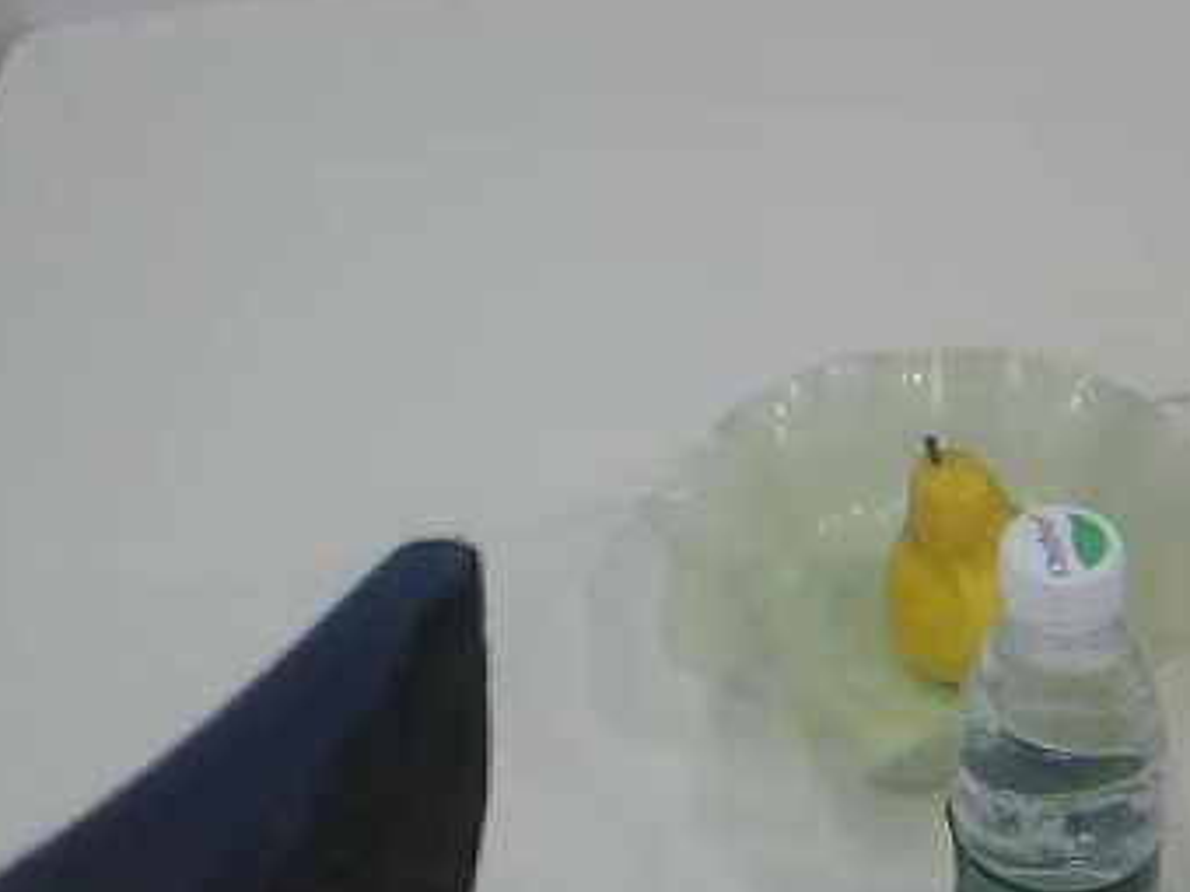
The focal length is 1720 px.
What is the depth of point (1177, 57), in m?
1.056
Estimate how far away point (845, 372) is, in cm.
71.2
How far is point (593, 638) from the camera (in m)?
0.669
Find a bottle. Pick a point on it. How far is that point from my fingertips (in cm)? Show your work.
Where the fingertips would meet: at (855, 656), depth ≈ 12.0 cm
Bottle: at (1058, 806), depth ≈ 45.4 cm
Ahead = object depth - fingertip depth = 45.4 - 12.0 = 33.4 cm
Right of the fingertips ≈ 6.0 cm
Down from the fingertips ≈ 12.7 cm
Distance = sqrt(ahead^2 + right^2 + down^2) = sqrt(33.4^2 + 6.0^2 + 12.7^2) = 36.2 cm
